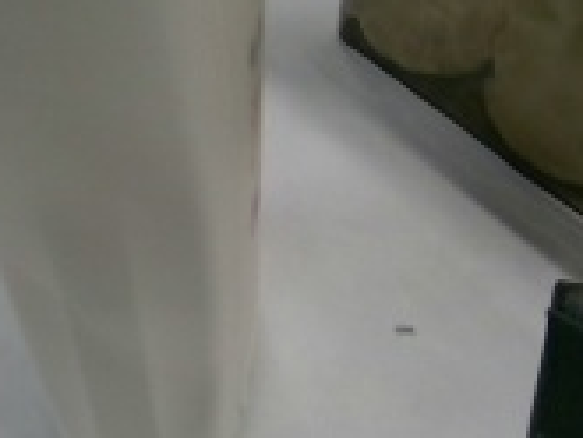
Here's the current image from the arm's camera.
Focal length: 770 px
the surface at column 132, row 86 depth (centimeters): 9.9
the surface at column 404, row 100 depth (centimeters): 30.5
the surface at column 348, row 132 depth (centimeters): 29.3
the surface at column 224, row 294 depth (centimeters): 14.2
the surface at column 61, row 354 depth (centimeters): 14.3
